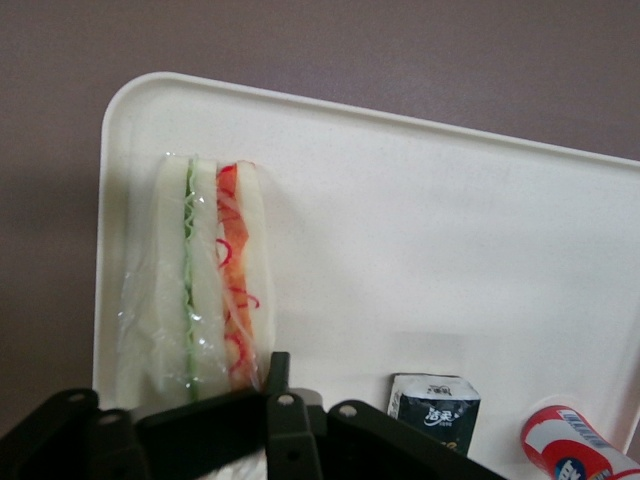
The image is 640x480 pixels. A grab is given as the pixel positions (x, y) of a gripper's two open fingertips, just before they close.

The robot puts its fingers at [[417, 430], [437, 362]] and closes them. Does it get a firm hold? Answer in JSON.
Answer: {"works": true}

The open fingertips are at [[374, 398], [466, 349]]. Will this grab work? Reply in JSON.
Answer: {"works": false, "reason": "slips"}

